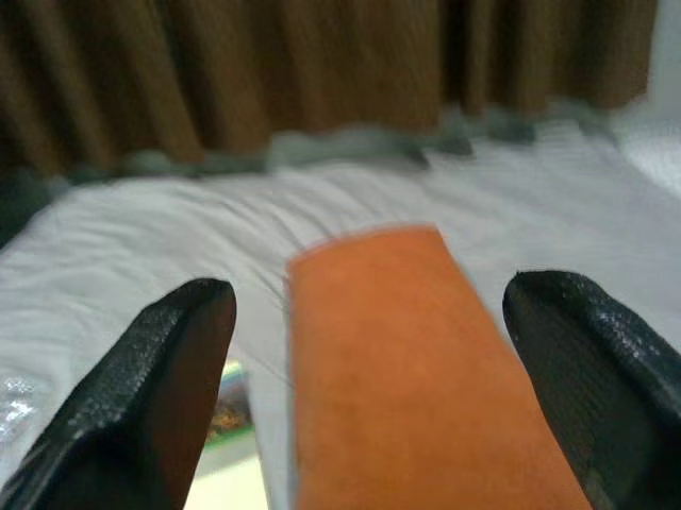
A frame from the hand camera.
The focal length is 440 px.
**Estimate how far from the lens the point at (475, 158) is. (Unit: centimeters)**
The camera is 99 centimeters from the point at (475, 158).

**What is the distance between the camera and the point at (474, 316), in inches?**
I'd say 17 inches.

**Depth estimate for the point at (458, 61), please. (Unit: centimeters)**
Roughly 90 centimeters from the viewpoint.

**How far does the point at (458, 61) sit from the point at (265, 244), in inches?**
Somewhere around 22 inches.

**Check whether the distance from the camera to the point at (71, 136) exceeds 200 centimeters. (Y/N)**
N.

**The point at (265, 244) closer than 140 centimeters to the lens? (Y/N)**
Y.

